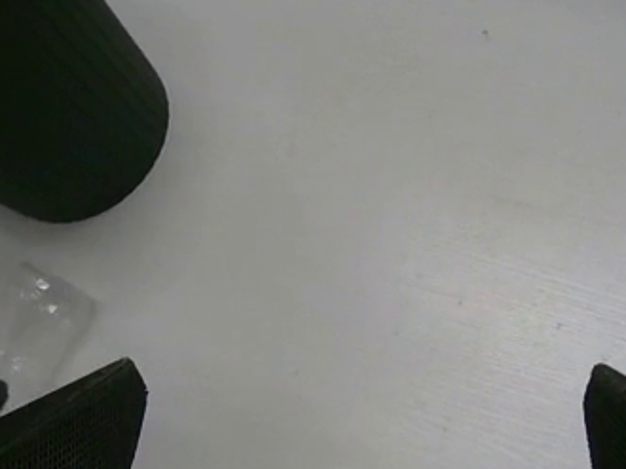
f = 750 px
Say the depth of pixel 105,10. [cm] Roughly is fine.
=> approximately 61 centimetres
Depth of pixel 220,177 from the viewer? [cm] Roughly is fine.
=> approximately 67 centimetres
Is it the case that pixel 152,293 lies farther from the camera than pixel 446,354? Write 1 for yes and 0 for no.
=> 1
